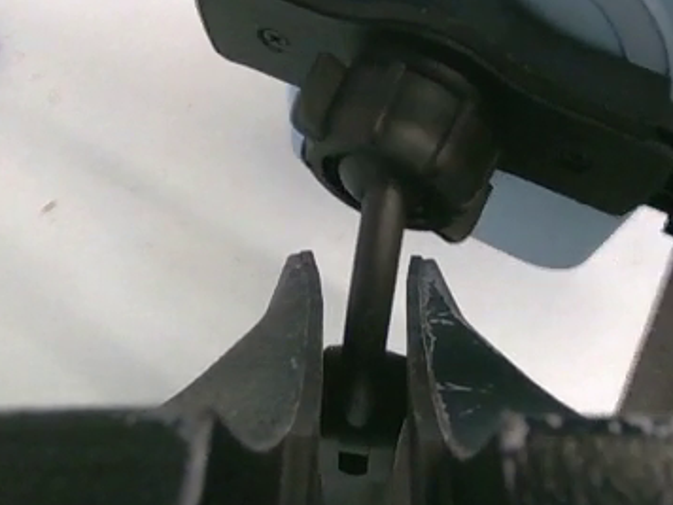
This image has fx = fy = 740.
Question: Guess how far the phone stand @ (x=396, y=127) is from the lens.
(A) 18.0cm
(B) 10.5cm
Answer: (B) 10.5cm

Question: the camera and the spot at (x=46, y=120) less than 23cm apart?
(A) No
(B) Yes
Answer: (A) No

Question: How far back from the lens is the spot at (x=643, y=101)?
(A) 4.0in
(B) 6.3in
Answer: (A) 4.0in

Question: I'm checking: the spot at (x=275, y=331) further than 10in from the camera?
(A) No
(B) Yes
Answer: (A) No

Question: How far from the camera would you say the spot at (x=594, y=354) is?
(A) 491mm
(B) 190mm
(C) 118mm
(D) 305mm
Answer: (D) 305mm

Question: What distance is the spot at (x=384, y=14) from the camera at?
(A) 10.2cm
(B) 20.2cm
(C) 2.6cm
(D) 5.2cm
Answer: (A) 10.2cm

